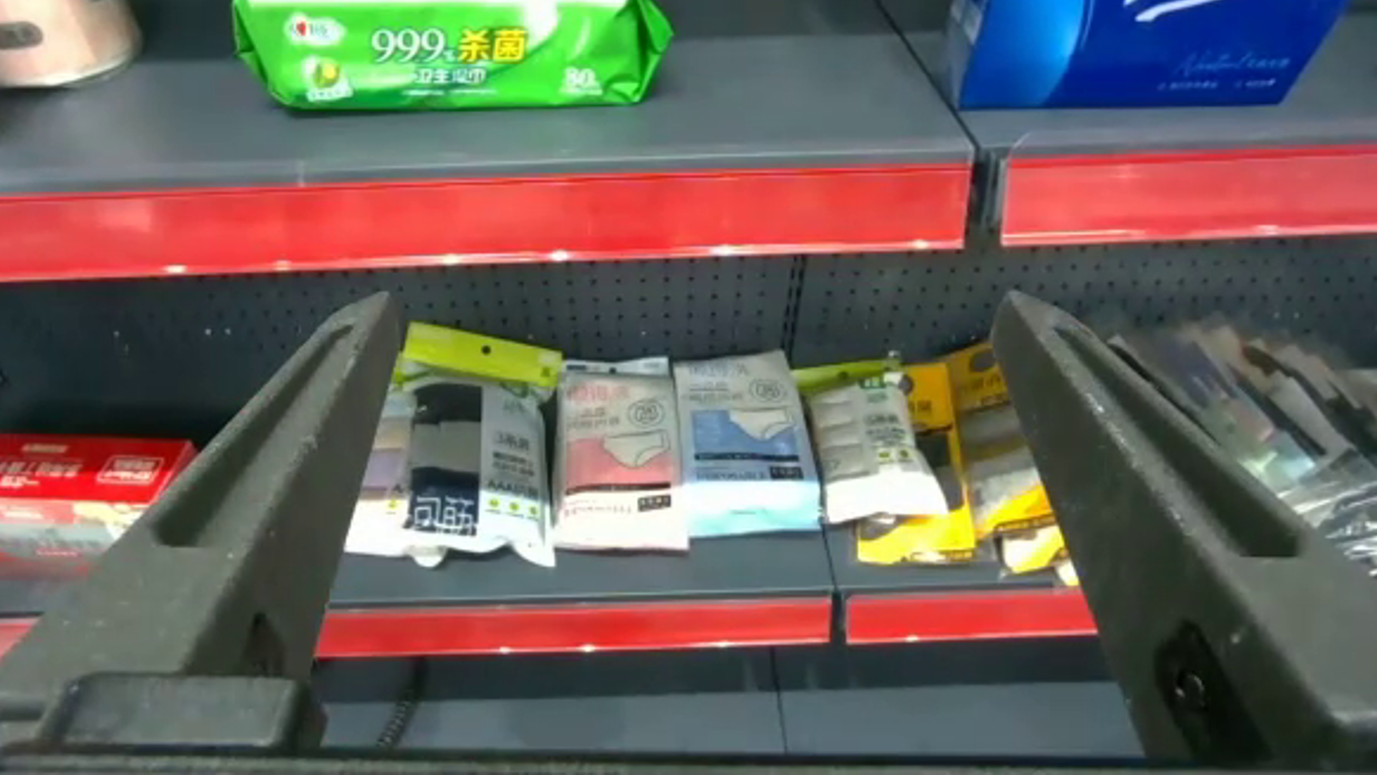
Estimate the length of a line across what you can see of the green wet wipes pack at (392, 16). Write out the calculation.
Physical span ≈ 20.4 cm
Edges: (233, 16), (667, 16)
Span in pixels = 667 - 233 = 434 px
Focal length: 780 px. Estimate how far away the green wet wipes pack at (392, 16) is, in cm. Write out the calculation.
Distance = focal length · physical span / span in pixels = 780 · 20.4 / 434 = 36.7 cm
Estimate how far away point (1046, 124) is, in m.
0.372
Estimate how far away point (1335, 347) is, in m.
0.850
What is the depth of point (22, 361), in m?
0.818
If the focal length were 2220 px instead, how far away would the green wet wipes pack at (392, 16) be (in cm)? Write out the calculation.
Distance = focal length · physical span / span in pixels = 2220 · 20.4 / 434 = 104.4 cm
